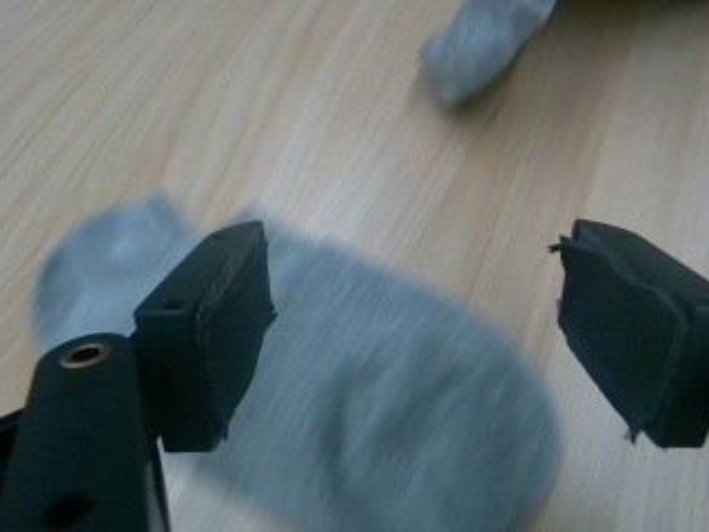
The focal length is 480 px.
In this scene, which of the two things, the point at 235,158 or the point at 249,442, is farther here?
the point at 235,158

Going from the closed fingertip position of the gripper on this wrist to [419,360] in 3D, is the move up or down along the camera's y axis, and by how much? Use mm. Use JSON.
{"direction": "down", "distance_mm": 27}

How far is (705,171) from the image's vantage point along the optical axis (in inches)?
6.19

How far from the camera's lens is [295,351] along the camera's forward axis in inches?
6.15

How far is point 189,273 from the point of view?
88 millimetres

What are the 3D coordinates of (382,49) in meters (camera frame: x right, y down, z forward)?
(0.013, -0.100, 0.221)

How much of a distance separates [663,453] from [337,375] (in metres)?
0.093

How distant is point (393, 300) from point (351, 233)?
32 mm

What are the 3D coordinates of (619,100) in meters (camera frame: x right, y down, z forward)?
(0.103, -0.064, 0.179)

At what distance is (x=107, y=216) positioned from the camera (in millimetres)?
202

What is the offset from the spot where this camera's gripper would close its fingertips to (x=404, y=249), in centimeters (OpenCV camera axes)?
(0.0, -0.8, 5.7)

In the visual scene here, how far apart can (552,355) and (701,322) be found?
0.274ft

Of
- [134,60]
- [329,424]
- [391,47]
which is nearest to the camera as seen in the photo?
[329,424]

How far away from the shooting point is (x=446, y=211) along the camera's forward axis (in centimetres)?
17.2

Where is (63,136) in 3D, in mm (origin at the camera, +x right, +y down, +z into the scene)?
(-138, -62, 237)

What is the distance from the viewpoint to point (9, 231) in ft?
0.698

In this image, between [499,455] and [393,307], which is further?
[393,307]

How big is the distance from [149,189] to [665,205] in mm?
198

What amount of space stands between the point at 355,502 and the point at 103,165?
181 mm

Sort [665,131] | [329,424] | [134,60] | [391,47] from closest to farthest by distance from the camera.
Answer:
[329,424] < [665,131] < [391,47] < [134,60]

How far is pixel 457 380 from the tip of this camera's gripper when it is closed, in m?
0.046

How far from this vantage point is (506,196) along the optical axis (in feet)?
0.556

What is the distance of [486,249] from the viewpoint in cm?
16.1

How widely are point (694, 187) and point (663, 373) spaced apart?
4.87 inches

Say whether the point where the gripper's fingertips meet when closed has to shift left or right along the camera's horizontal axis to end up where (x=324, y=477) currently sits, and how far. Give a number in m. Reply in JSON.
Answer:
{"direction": "left", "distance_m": 0.025}

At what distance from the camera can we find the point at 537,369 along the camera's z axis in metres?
0.139

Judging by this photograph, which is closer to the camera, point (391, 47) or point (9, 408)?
point (9, 408)
